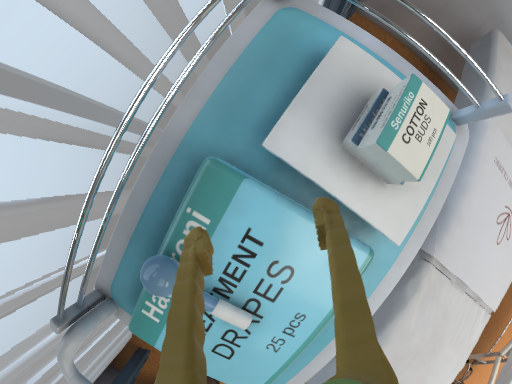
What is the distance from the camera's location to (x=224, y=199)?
0.828 ft

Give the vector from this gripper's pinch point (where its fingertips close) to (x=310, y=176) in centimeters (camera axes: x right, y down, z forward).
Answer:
(5.5, -4.4, 7.6)

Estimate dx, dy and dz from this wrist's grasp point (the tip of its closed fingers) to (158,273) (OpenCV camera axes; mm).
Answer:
(-105, 57, 44)

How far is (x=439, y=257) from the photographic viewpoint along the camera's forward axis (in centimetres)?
49.3

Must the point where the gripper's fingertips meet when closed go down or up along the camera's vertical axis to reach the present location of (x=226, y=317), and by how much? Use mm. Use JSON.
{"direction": "down", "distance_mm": 116}

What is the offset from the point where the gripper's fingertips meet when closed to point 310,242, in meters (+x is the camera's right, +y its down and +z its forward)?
(0.057, 0.029, 0.079)

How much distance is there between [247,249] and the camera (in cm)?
25.5

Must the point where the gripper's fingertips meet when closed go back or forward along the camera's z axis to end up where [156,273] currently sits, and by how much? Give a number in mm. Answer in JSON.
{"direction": "forward", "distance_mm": 43}

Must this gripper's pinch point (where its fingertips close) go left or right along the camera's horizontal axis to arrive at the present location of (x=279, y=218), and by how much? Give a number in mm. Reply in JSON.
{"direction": "right", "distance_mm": 21}

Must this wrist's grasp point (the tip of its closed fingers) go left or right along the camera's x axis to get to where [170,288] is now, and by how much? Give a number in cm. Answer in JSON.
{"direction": "left", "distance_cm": 9.5}

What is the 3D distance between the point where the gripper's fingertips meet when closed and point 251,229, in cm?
8.3

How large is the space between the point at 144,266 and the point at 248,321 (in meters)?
0.13

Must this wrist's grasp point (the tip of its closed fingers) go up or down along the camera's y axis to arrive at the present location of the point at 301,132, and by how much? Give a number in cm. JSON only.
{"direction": "up", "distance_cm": 9.2}

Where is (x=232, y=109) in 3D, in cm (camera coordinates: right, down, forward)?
(-3.2, -11.4, 30.5)

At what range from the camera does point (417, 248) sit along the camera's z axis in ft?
1.00

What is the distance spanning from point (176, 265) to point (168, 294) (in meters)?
0.03

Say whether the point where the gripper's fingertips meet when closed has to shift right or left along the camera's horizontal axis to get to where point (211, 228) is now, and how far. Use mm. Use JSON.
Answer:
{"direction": "left", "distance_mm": 54}

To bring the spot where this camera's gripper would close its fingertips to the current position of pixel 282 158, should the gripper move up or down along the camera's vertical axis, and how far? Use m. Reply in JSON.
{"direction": "up", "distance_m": 0.063}

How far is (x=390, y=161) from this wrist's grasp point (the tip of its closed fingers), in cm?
12.3
